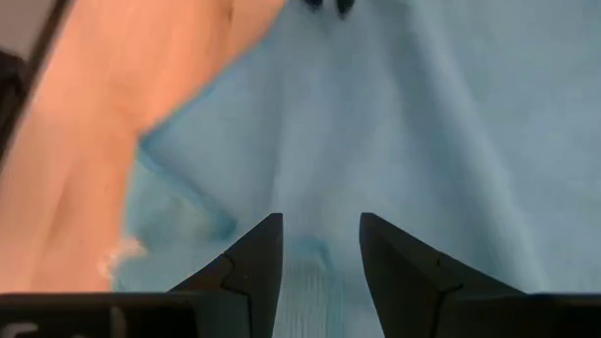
- whats closer to the camera the surface at <300, 249> or the surface at <427, 260>
- The surface at <427, 260> sits closer.
- distance camera the towel at <307, 272>
- Estimated at 161 millimetres.
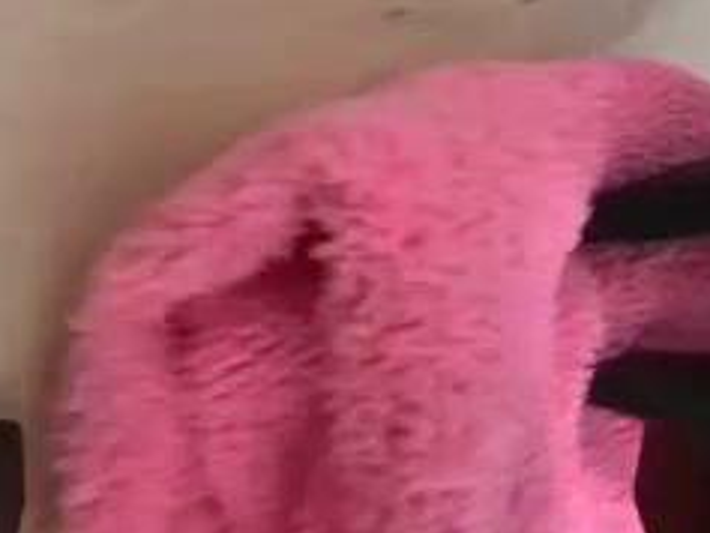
- whats closer to the camera the pink towel at <322, 438> or the surface at <579, 100>
- The pink towel at <322, 438> sits closer.
- distance camera the surface at <121, 351>
- Estimated at 101 millimetres.
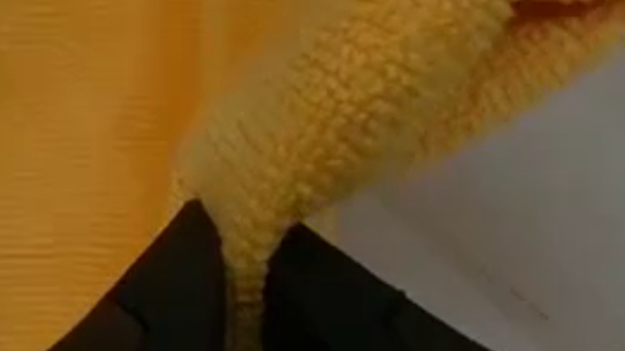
- whats closer to the camera the surface at <349, 232> or the orange towel at <225, 220>
- The orange towel at <225, 220> sits closer.
- distance camera the surface at <51, 79>
- Estimated at 147 millimetres.
